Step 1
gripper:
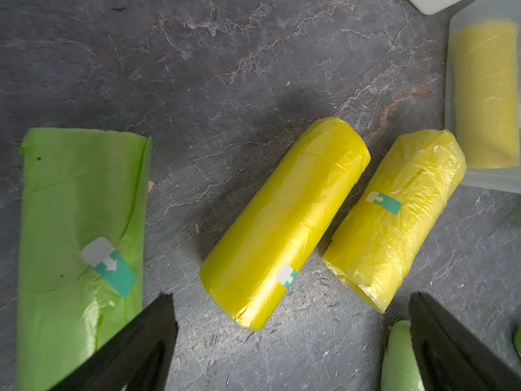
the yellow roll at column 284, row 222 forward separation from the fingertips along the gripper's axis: 5.9 cm
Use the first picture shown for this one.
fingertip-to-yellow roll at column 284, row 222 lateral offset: 0.3 cm to the left
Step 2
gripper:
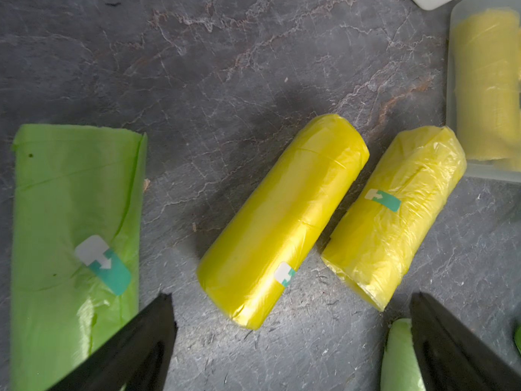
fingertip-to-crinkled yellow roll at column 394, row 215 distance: 11.6 cm
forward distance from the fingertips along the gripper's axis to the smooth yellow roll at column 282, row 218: 5.9 cm
